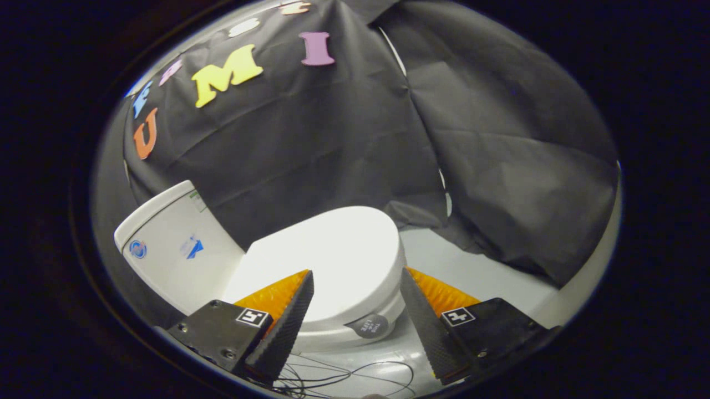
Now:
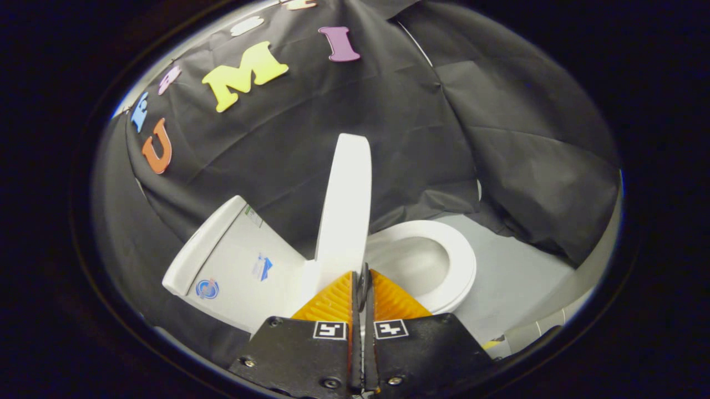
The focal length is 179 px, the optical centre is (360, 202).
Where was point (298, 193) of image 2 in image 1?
[256, 192]
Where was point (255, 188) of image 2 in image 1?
[219, 182]
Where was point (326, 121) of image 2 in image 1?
[290, 123]
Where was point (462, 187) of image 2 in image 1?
[429, 200]
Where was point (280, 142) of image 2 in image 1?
[245, 140]
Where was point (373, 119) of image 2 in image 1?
[339, 123]
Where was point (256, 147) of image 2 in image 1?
[224, 143]
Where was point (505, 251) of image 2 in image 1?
[470, 269]
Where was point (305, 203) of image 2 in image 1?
[263, 203]
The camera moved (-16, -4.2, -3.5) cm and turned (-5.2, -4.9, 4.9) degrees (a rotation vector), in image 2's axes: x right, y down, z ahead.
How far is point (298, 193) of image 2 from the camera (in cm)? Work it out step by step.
In image 1: (256, 192)
Lens distortion: too large to triangulate
Depth by eye: about 94.1 cm
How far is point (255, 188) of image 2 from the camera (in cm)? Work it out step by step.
In image 1: (219, 182)
Lens distortion: too large to triangulate
Depth by eye: about 83.4 cm
